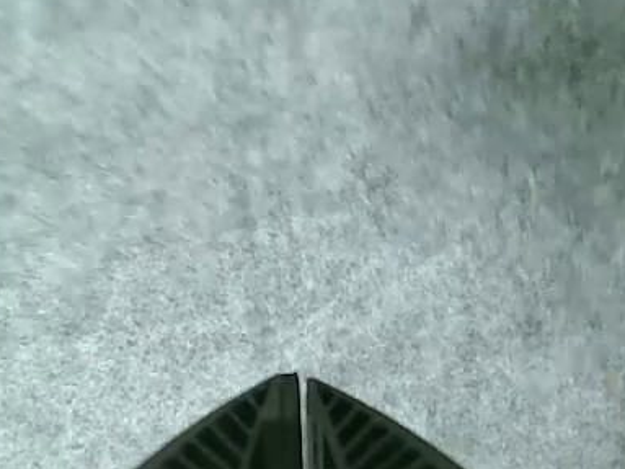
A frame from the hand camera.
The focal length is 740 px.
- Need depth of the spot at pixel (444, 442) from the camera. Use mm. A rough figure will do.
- ~232 mm
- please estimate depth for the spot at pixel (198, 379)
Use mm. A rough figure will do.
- ~243 mm
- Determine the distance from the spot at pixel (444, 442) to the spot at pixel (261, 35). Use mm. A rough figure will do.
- ~140 mm
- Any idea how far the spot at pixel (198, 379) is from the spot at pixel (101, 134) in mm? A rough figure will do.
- ~85 mm
